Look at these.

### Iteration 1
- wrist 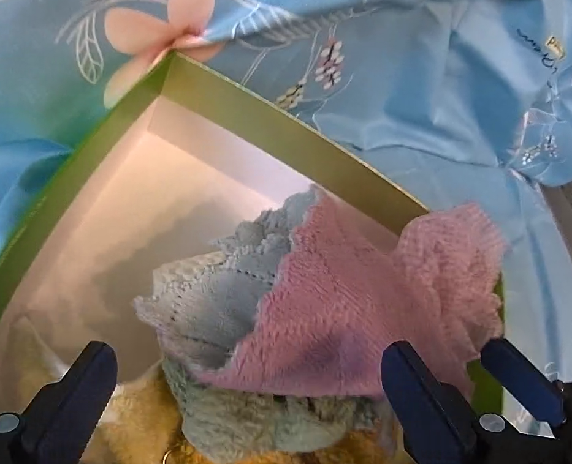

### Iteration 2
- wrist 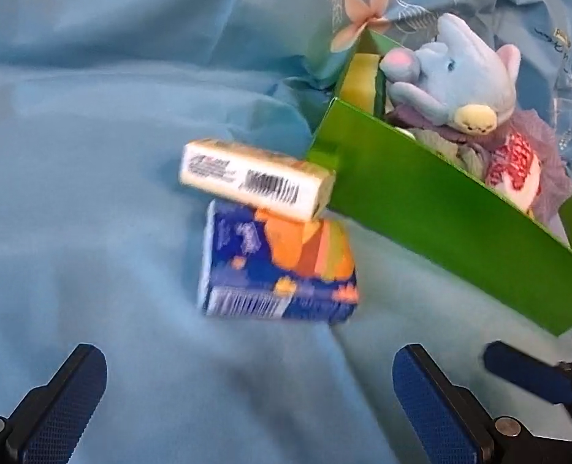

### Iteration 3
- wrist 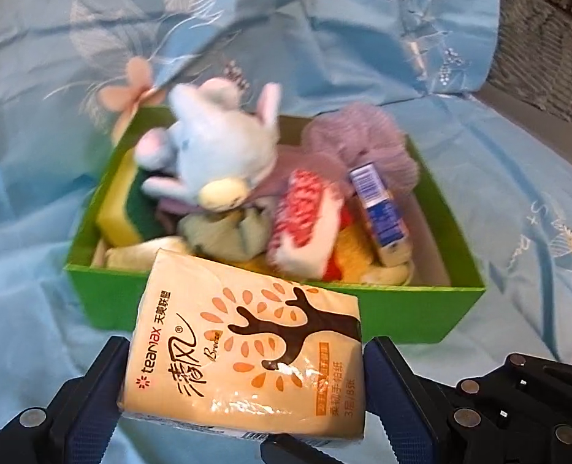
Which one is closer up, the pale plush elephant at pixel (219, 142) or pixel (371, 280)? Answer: The pale plush elephant at pixel (219, 142)
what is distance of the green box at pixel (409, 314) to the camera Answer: 238 millimeters
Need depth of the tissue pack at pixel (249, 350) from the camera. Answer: 104 millimeters
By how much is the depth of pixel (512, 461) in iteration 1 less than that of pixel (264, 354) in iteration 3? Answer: 47 millimeters
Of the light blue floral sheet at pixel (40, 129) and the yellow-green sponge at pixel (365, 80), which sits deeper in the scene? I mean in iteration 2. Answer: The yellow-green sponge
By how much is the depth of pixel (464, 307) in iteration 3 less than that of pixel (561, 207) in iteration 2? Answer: 80 millimeters
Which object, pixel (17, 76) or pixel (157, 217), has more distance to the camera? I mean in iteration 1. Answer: Pixel (157, 217)
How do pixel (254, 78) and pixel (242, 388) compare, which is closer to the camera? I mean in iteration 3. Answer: Pixel (242, 388)
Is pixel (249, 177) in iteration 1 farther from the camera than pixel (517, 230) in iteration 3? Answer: Nope
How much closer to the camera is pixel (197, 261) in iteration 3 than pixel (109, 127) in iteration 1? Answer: 35 millimeters
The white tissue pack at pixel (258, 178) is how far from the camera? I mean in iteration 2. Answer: 180 millimeters
